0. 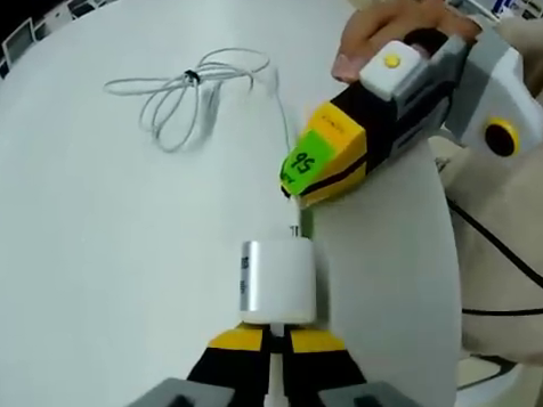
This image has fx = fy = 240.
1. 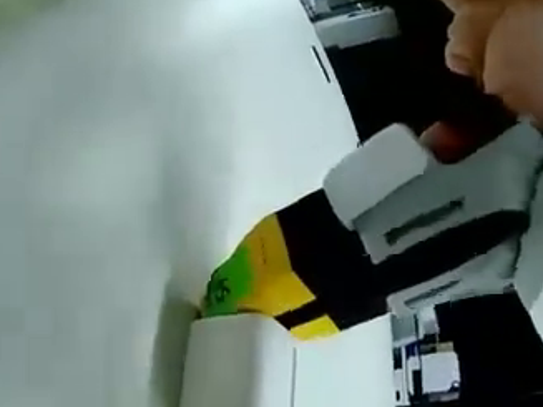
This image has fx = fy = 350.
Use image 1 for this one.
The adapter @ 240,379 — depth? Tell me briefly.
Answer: Around 101 mm.
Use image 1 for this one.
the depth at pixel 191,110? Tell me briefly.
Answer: Roughly 181 mm from the viewpoint.
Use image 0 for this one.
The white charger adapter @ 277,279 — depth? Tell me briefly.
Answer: Depth: 101 mm.
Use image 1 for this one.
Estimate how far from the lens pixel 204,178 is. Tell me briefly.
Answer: Close to 174 mm.
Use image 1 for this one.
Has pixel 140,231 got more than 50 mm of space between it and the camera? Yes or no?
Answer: Yes.
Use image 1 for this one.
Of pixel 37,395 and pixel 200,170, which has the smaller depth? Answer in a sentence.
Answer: The closer one is pixel 37,395.
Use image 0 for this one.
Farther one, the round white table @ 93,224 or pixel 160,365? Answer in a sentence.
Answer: It's the round white table @ 93,224.
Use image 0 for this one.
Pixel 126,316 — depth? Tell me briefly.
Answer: 123 mm, roughly.
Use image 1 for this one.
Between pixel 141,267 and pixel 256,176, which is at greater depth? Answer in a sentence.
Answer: The more distant is pixel 256,176.
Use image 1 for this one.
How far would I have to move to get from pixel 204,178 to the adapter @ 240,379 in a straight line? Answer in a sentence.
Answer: I'd say 103 mm.
